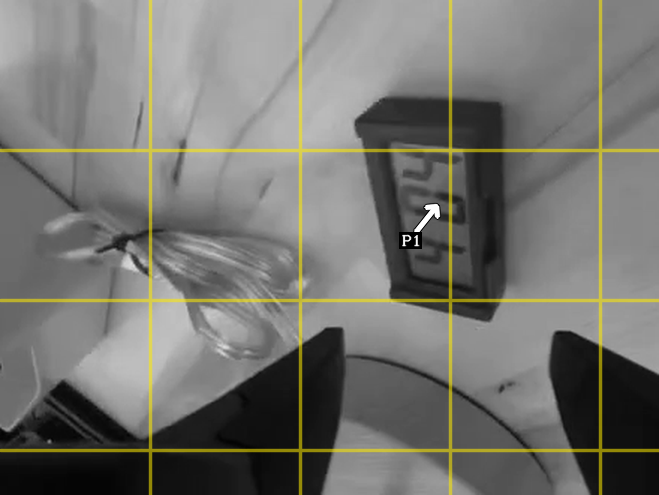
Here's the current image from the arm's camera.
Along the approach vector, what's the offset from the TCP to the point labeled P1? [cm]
3 centimetres
